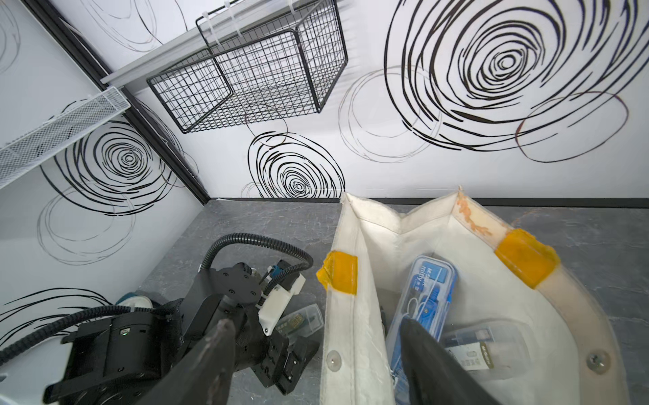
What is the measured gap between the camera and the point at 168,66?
19.85 inches

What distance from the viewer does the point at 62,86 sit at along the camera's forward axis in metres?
0.563

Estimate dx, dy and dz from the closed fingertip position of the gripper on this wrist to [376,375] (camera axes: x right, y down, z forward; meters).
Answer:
(0.051, 0.094, 0.107)

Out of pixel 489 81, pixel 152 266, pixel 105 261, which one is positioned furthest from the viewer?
pixel 152 266

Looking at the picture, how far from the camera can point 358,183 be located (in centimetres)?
59.3

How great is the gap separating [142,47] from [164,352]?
63.0 centimetres

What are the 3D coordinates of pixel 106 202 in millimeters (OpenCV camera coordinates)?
(-594, 3, 639)

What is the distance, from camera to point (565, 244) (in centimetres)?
36.0

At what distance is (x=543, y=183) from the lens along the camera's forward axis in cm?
42.4

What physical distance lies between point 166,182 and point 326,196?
0.554m

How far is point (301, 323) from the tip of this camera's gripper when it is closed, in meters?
0.363

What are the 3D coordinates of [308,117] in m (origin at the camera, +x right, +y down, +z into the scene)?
(-0.022, -0.180, 0.521)

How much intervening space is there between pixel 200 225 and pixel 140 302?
0.255 meters

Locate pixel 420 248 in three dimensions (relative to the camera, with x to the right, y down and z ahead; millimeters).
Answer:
(133, 57, 294)

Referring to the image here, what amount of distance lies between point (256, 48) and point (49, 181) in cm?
58.9

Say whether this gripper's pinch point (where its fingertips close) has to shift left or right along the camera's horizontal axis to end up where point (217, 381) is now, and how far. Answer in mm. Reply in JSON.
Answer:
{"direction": "left", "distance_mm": 36}

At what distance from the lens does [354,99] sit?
0.454 m

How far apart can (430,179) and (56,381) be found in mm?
587

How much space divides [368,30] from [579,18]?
261 mm

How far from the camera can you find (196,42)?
0.431m

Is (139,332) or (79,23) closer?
(139,332)

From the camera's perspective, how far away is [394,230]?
0.818 ft

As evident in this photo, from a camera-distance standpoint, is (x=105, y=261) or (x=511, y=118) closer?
(x=511, y=118)

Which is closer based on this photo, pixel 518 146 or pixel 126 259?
pixel 518 146

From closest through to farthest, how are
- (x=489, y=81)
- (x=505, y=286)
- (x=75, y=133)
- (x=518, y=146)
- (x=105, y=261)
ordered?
(x=505, y=286), (x=489, y=81), (x=518, y=146), (x=75, y=133), (x=105, y=261)

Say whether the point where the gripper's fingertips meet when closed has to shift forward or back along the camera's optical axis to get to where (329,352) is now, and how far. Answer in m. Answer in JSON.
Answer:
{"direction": "forward", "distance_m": 0.103}

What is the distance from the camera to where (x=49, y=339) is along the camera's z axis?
7.61 inches
